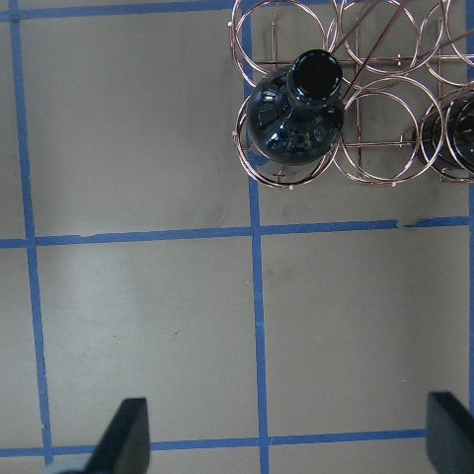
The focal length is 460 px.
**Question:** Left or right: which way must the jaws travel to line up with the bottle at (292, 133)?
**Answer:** Right

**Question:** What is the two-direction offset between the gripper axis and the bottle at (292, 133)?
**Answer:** Right 17 mm, up 115 mm

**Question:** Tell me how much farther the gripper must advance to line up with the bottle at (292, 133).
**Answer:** 165 mm

